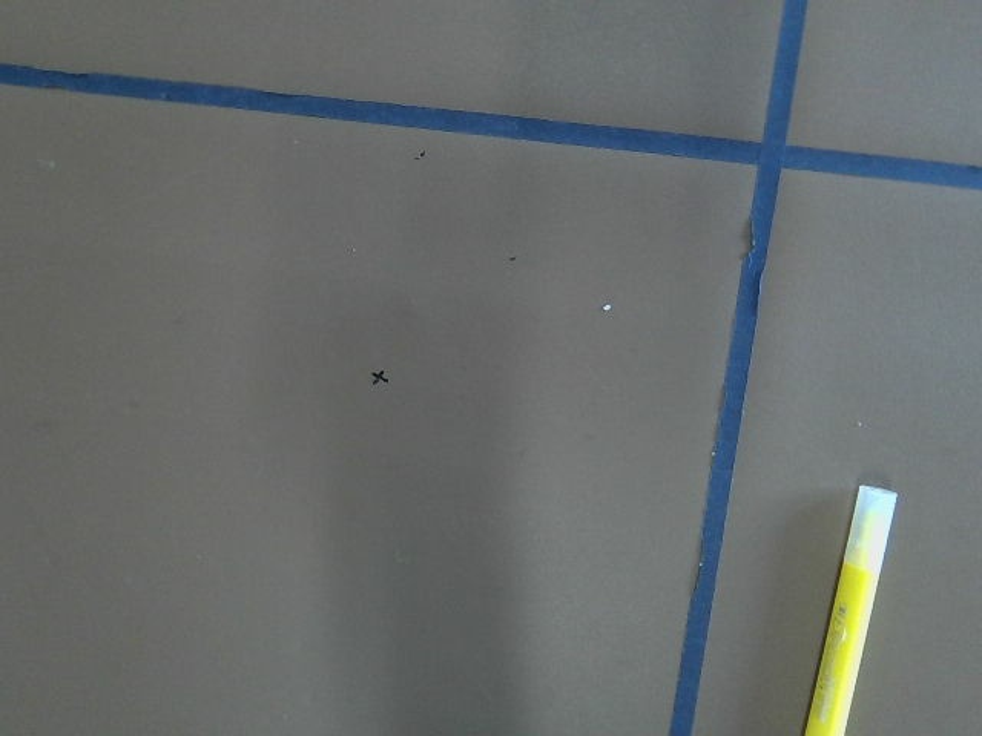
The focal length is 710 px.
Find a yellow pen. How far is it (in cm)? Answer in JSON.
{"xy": [852, 612], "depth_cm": 32.5}
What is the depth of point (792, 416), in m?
0.326
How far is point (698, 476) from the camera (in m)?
0.331
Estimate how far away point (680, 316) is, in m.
0.328
